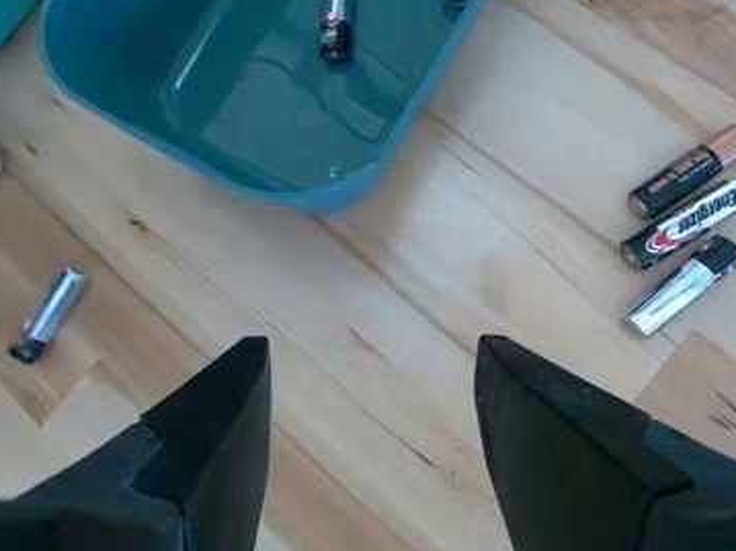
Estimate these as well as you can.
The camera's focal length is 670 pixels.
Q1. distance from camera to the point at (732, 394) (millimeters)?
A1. about 270 mm

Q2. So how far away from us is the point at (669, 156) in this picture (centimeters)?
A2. about 28.8 cm

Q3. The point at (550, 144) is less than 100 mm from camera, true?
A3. no

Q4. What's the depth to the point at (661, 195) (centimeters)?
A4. about 27.5 cm

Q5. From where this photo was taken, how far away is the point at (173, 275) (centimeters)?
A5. about 30.6 cm

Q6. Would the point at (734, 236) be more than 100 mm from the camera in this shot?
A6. yes

